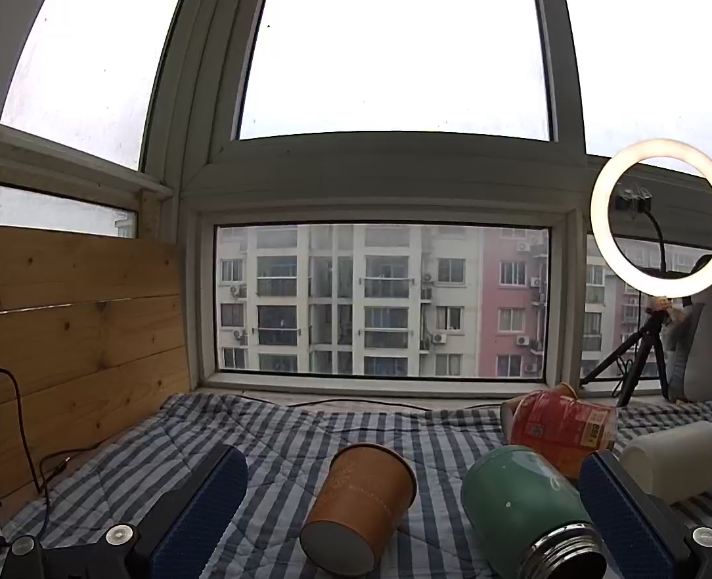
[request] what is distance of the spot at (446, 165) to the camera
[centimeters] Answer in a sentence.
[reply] The distance between the lens and the spot at (446, 165) is 66.6 cm.
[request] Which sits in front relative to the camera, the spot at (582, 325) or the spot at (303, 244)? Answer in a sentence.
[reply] In the depth comparison of the spot at (582, 325) and the spot at (303, 244), the closer one is the spot at (582, 325).
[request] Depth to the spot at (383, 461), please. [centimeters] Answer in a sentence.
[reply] From the viewpoint of this photo, the spot at (383, 461) is 28.6 cm away.
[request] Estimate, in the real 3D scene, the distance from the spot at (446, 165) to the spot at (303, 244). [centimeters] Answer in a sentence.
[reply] From the spot at (446, 165) to the spot at (303, 244) it is 30.1 cm.
